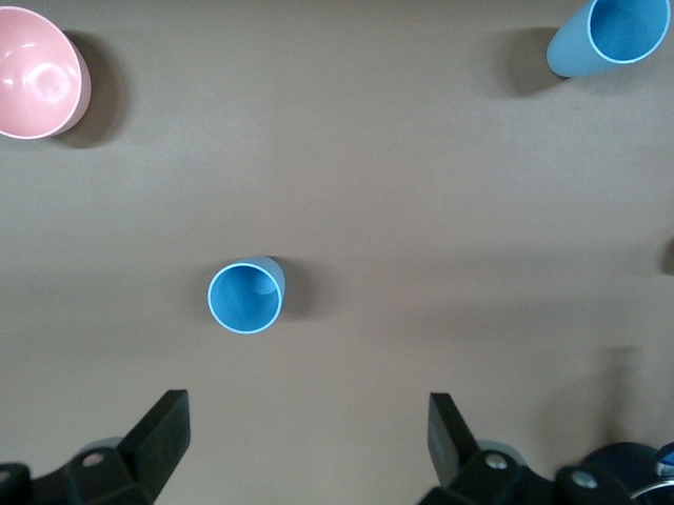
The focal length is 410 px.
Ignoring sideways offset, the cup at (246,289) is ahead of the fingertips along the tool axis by 14.1 in.
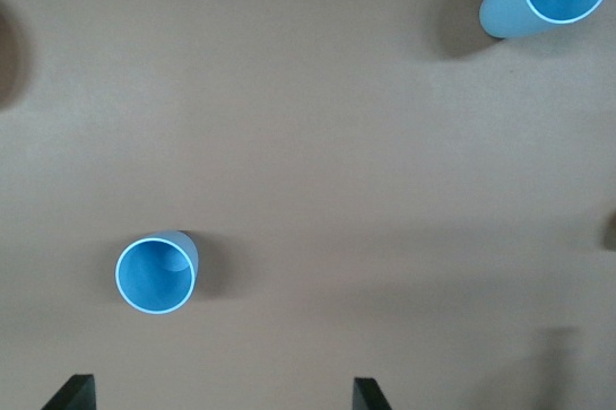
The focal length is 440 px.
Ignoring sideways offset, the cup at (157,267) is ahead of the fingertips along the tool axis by 14.0 in.
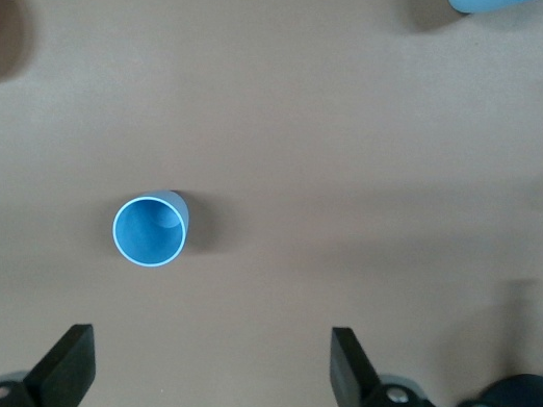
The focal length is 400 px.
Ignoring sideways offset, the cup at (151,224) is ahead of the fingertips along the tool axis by 13.8 in.
